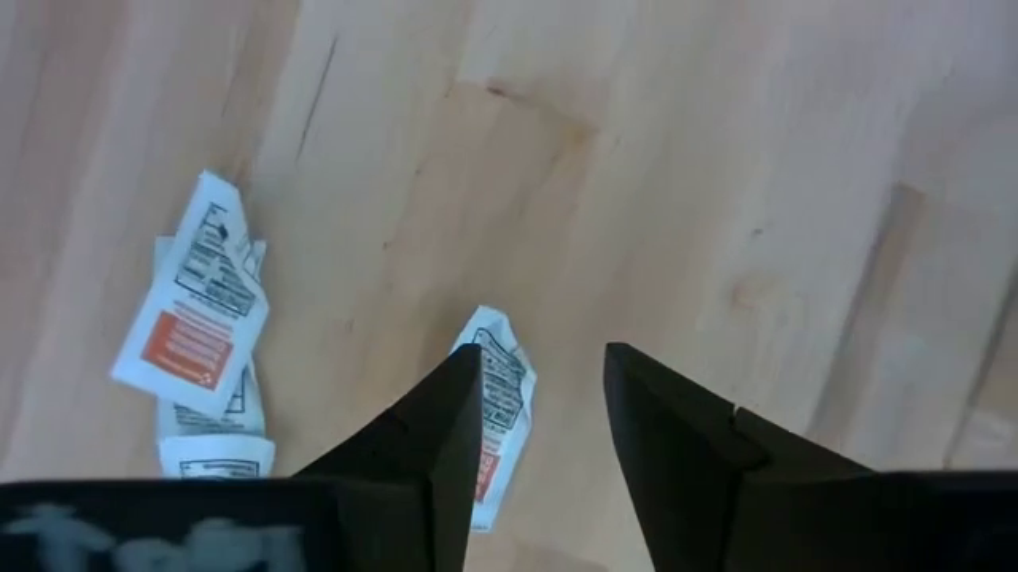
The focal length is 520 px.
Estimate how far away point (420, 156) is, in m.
0.146
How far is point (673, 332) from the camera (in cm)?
15.1
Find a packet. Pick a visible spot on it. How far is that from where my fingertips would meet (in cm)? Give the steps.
Where the fingertips would meet: at (557, 373), depth ≈ 10.9 cm
Packet: at (497, 417), depth ≈ 14.9 cm
Forward = object depth - fingertip depth = 14.9 - 10.9 = 4.0 cm
Right of the fingertips ≈ -1.3 cm
Down from the fingertips ≈ 1.9 cm
Distance = √(forward² + right² + down²) = √(4.0² + (-1.3)² + 1.9²) = 4.6 cm
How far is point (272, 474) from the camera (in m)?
0.152
